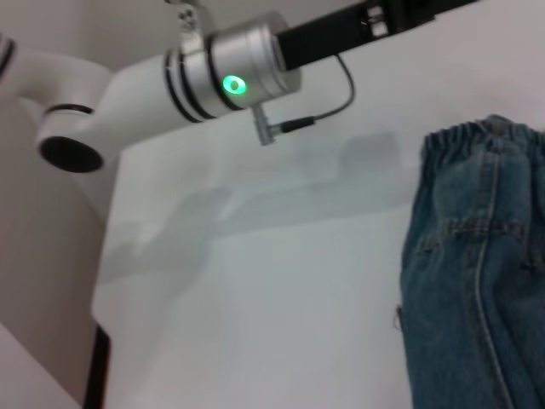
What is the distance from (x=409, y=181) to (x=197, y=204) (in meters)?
0.201

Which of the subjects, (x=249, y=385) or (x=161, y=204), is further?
(x=161, y=204)

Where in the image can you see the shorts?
(476, 281)

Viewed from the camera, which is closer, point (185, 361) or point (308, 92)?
point (185, 361)

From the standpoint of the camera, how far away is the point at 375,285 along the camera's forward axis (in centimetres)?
34.1

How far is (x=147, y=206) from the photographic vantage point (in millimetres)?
525

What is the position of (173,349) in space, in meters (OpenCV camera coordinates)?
(-0.072, 0.099, 0.356)

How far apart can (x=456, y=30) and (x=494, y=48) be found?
77 mm

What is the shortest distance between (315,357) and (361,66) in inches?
15.96

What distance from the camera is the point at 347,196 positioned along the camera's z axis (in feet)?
1.392

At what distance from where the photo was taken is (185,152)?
23.22 inches

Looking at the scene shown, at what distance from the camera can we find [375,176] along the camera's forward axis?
17.03 inches

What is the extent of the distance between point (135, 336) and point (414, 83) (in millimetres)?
371

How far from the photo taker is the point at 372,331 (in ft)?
1.032

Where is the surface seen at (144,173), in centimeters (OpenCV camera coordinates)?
(-15.2, -3.7, 58.6)

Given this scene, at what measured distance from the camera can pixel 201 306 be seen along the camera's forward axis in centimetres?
37.9

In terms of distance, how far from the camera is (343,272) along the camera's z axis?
35.8 centimetres

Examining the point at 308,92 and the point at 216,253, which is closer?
the point at 216,253
